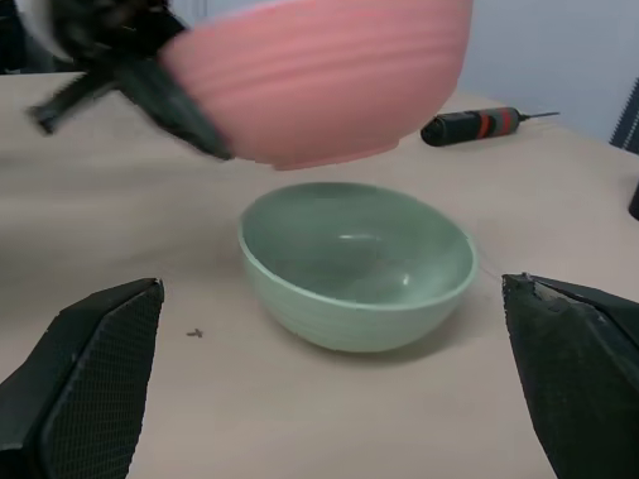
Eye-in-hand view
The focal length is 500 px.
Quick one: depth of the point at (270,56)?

7.4 in

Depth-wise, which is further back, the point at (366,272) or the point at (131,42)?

the point at (366,272)

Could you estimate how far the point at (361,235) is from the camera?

13.3 in

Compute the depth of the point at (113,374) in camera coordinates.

2.9 in

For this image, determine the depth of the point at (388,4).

7.2 in

